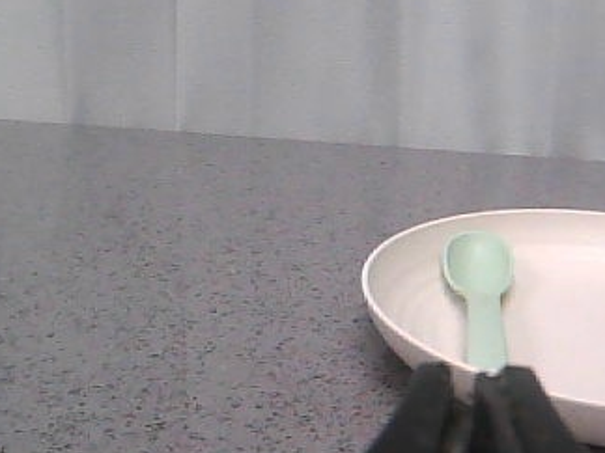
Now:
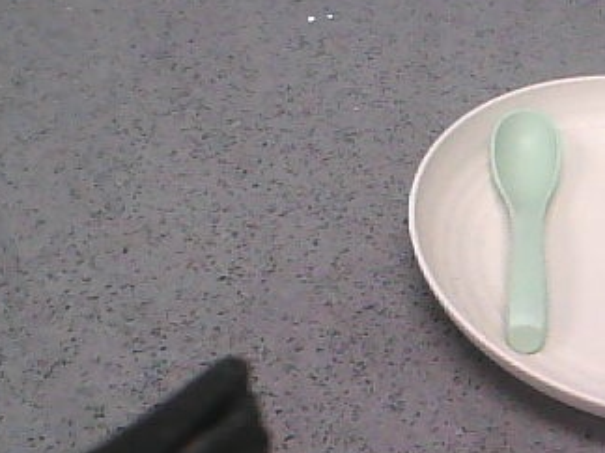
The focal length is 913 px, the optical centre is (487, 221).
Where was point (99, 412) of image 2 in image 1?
[0, 451]
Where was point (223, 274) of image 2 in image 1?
[156, 353]
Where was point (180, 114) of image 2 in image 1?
[123, 250]
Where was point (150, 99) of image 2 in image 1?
[93, 241]
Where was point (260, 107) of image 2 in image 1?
[207, 247]
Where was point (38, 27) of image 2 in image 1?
out of view
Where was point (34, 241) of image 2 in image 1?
out of view
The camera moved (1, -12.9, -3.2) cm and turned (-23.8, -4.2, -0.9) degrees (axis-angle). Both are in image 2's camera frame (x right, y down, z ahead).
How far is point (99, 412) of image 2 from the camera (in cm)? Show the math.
In image 1: (0, 451)
Lens distortion: small
With the camera's turn undone = (0, 451) rotated by (23.8, 4.2, 0.9) degrees = (89, 57)
Parallax in y = 57 − 412 = -355 px
Pixels from centre = 57 − 221 = -164 px
Depth = (focal length × move down − pixels from centre × move ahead) ÷ parallax = (913 × (-12.9) − (-164) × (-3.2)) ÷ (-355) = (-11777.7 − 524.8) ÷ (-355) = -12302.5 ÷ (-355) = 34.7 cm
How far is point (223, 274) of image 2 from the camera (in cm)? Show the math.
In image 1: (156, 353)
Lens distortion: small
With the camera's turn undone = (156, 353) rotated by (23.8, 4.2, 0.9) degrees = (224, -37)
Parallax in y = -37 − 274 = -311 px
Pixels from centre = -37 − 221 = -258 px
Depth = (focal length × move down − pixels from centre × move ahead) ÷ parallax = (913 × (-12.9) − (-258) × (-3.2)) ÷ (-311) = (-11777.7 − 825.6) ÷ (-311) = -12603.3 ÷ (-311) = 40.5 cm
